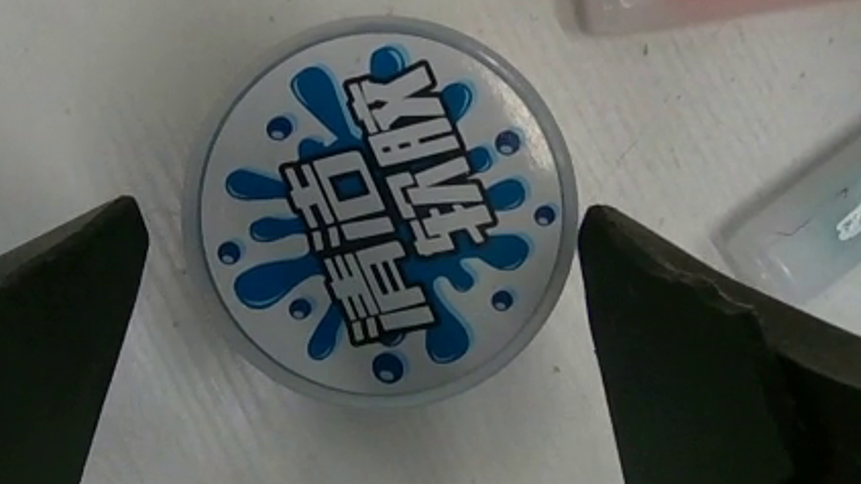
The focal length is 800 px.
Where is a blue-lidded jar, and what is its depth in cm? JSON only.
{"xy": [381, 196], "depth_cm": 12.7}
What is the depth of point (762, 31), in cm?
19.8
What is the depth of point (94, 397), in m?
0.13
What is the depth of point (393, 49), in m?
0.13
